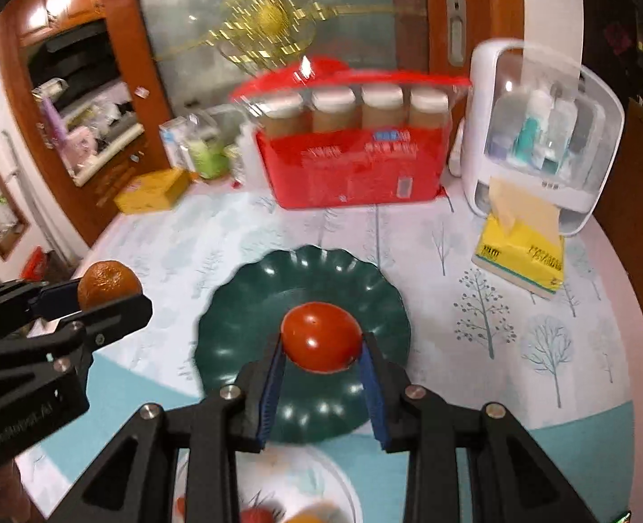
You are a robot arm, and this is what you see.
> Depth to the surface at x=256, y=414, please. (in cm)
6.7
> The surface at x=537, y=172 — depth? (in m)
0.289
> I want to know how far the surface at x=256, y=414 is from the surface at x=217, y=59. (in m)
0.656
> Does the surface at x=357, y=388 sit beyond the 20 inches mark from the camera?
nope
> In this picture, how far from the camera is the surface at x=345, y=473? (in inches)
7.9
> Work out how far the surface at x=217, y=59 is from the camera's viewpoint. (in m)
0.451
